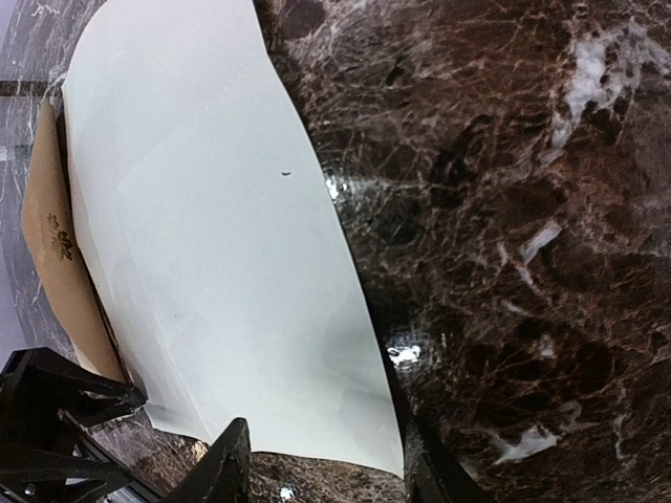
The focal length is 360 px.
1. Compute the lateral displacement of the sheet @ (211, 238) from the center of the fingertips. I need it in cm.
4.2 cm left, roughly.
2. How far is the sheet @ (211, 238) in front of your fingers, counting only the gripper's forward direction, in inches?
2.1 in in the pointing direction.
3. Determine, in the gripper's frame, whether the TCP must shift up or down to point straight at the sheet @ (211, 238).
It's up.
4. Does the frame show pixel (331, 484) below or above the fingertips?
Pixel (331, 484) appears below the fingertips in the frame.
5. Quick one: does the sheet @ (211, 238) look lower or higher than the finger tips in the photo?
In the photo, the sheet @ (211, 238) appears higher than the finger tips.
